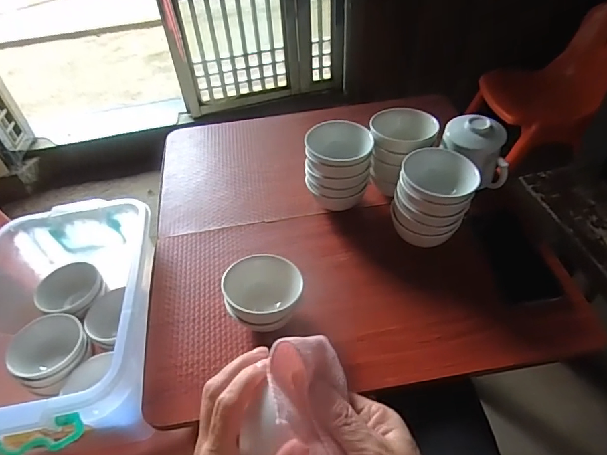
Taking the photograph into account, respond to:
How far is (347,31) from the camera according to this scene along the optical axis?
147.8 centimetres

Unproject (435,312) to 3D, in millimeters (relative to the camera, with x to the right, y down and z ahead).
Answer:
(176, 113, 572)

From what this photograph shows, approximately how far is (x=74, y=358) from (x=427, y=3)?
1250 millimetres

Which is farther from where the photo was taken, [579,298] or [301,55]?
[301,55]

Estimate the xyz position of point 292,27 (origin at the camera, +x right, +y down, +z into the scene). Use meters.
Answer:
(-0.038, -0.665, 1.425)

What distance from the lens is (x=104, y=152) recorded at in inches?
61.98

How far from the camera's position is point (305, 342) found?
0.293 m

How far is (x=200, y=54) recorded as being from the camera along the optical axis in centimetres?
142.6

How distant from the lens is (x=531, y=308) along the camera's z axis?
0.570 meters

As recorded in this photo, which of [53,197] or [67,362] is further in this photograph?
[53,197]

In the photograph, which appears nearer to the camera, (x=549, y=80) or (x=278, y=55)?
(x=549, y=80)

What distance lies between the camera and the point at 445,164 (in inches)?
22.99

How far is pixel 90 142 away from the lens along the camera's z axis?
1.548 m

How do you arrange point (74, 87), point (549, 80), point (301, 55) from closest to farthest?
point (549, 80)
point (301, 55)
point (74, 87)

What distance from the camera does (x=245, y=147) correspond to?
81.6cm

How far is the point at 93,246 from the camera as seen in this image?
0.705 meters

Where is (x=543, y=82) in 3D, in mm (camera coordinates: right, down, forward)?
(710, -428, 1268)

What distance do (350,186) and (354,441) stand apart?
419 millimetres

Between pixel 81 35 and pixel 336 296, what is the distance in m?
2.408

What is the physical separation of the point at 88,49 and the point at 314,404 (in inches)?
99.73

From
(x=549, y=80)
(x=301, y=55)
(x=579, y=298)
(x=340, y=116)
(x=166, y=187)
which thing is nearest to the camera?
(x=579, y=298)

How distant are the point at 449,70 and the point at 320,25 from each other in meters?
0.452

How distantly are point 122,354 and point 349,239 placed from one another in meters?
0.344
